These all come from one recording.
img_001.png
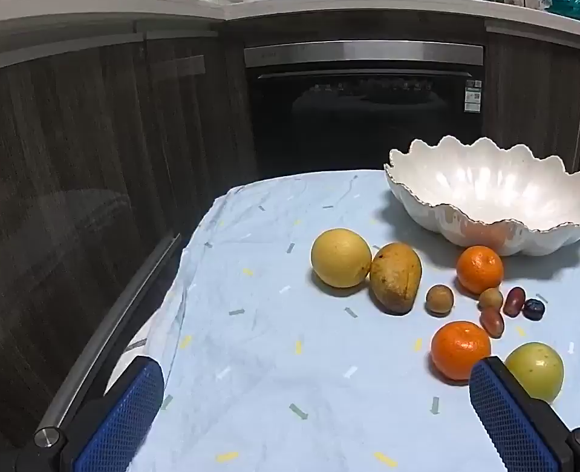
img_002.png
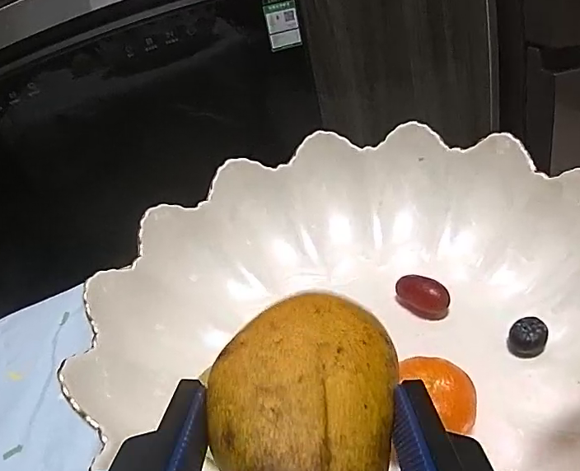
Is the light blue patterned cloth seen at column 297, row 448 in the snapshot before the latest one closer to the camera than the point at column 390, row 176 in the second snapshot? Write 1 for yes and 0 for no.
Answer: 1
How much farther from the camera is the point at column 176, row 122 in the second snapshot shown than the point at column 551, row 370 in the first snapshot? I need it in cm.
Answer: 46.9 cm
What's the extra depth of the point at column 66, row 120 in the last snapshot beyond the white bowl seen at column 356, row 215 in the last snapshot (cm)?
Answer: 27.0 cm
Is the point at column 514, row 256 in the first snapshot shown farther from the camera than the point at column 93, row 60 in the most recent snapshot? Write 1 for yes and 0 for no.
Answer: 0
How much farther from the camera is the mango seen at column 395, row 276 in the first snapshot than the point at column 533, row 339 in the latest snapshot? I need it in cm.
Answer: 8.2 cm
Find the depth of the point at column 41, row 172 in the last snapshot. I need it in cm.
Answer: 62.0 cm
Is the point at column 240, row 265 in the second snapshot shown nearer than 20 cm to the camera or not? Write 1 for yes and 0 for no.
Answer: 0
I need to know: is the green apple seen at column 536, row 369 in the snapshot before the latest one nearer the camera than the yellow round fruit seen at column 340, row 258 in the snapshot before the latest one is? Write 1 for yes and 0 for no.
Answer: 1
